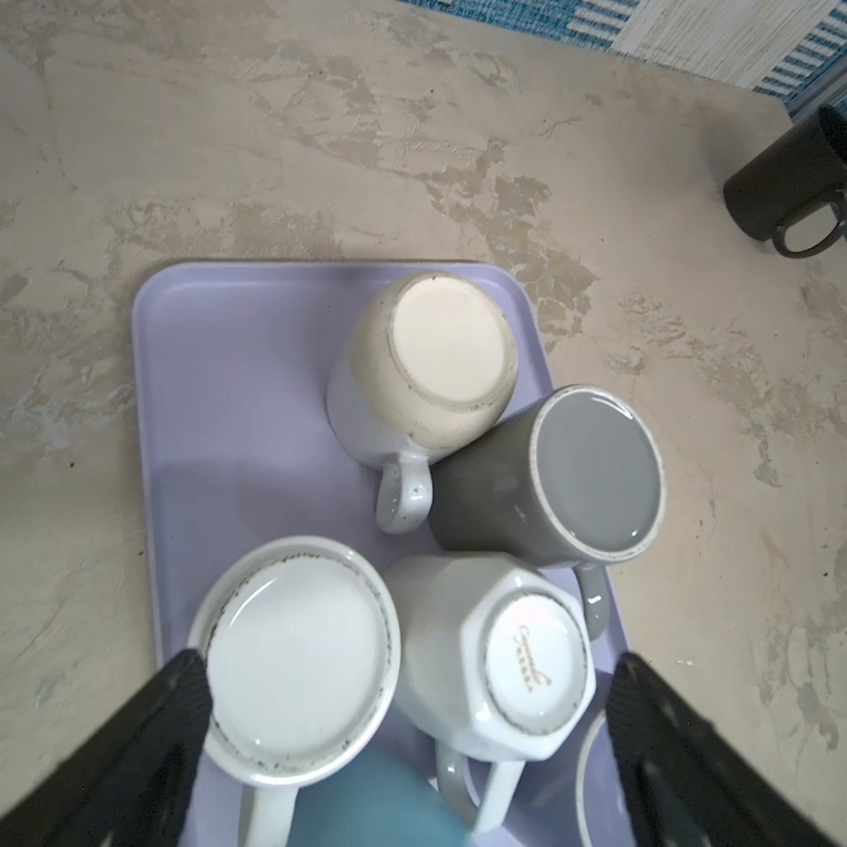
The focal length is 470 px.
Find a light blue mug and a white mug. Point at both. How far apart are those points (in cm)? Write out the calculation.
Light blue mug: pixel (372, 807), depth ≈ 19.9 cm
White mug: pixel (423, 372), depth ≈ 21.8 cm
Offset in the image plane ≈ 17.3 cm
Depth offset = 21.8 − 19.9 = 1.9 cm
Distance = √(offset in the image plane² + depth offset²) = √(17.3² + 1.9²) = 17.4 cm
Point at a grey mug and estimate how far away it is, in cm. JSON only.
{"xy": [550, 492], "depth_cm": 20.1}
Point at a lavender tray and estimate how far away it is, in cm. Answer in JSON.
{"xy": [240, 330], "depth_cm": 28.9}
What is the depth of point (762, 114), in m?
0.631
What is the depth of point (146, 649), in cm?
23.1
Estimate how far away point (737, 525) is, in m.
0.394
